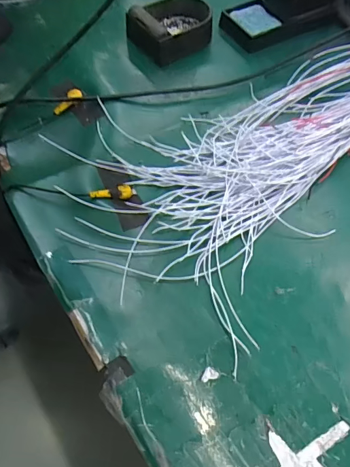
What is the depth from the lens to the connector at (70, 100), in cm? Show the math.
Edges: (54, 113), (80, 90)
True size across the view ≈ 4.1 cm
Apparent size = √((80 - 54)² + (113 - 90)²) = 35 px
Focal length ≈ 410 px
Depth = focal length · true size / apparent size = 410 · 4.1 / 35 = 48.0 cm
